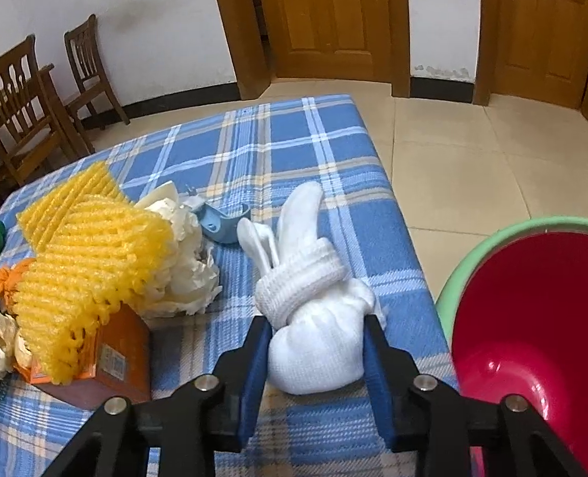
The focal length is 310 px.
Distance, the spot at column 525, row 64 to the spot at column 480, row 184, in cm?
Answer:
111.6 centimeters.
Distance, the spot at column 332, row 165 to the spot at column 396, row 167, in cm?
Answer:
96.8 centimeters.
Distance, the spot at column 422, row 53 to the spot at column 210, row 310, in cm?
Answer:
164.6 centimeters.
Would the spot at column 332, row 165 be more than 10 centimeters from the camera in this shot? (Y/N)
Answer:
Y.
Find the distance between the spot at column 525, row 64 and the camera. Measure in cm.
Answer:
125.0 centimeters.
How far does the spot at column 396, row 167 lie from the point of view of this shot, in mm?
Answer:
1104 millimeters.
